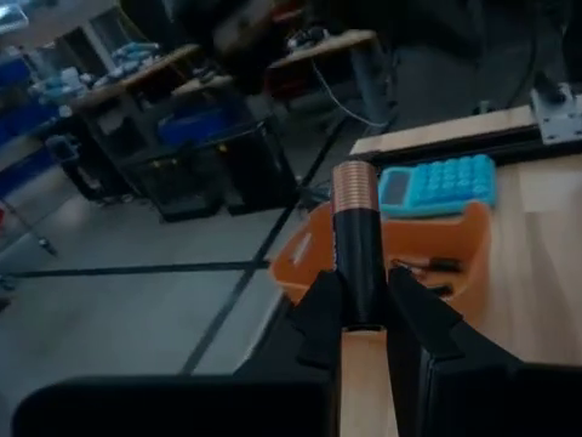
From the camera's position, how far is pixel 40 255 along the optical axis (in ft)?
11.42

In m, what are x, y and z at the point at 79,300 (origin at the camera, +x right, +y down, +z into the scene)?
(-1.338, 0.520, 2.545)

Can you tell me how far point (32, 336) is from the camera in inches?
93.73

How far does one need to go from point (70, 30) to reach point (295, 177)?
322.7 centimetres

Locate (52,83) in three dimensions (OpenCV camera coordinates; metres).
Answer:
(-1.930, -1.096, 3.278)

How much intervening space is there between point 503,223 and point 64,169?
155.59 inches

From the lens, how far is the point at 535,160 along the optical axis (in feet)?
1.68

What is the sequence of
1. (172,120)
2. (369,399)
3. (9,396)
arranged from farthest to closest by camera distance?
(172,120) → (9,396) → (369,399)

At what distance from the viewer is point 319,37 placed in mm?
2465

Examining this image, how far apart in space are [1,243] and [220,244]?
220.6 cm

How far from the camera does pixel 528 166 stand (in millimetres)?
507

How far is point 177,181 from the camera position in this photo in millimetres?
2812

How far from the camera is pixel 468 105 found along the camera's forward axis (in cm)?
250.5

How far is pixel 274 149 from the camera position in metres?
2.44

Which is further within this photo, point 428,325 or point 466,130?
point 466,130

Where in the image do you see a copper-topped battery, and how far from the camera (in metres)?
(355, 237), 0.107 metres

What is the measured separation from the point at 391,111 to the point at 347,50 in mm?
558

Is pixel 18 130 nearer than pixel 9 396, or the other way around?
pixel 9 396
